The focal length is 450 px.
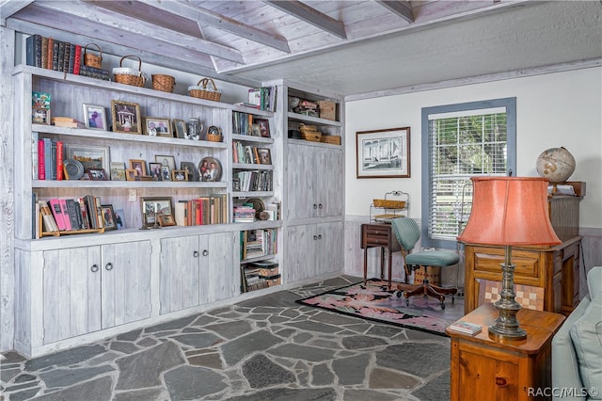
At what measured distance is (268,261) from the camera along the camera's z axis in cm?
557

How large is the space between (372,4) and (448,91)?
231 centimetres

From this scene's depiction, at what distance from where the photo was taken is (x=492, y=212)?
6.29ft

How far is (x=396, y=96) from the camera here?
237 inches

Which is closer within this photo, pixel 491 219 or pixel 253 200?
pixel 491 219

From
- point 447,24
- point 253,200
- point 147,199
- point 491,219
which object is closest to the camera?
point 491,219

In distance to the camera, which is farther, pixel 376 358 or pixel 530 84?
pixel 530 84

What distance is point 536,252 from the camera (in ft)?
11.3

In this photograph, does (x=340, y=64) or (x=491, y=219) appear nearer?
(x=491, y=219)

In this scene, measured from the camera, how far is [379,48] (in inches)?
168

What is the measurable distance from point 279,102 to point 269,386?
360 centimetres

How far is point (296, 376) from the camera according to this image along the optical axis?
3.06 meters

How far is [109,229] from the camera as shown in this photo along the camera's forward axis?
4062 millimetres

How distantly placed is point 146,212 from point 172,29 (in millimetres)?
1736

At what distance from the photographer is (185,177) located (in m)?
4.70

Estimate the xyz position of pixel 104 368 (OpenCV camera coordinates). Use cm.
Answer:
(-139, 119, 319)

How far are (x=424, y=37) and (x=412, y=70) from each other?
1.11 metres

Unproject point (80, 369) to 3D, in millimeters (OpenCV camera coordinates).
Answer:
(-1554, 1189, 3178)

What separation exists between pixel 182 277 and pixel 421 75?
3.51 metres

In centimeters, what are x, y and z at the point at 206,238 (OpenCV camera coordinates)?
(-97, 39, 464)

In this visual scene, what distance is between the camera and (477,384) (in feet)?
6.46

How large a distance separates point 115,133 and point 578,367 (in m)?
3.76

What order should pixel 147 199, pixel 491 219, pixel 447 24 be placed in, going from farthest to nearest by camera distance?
pixel 147 199 → pixel 447 24 → pixel 491 219
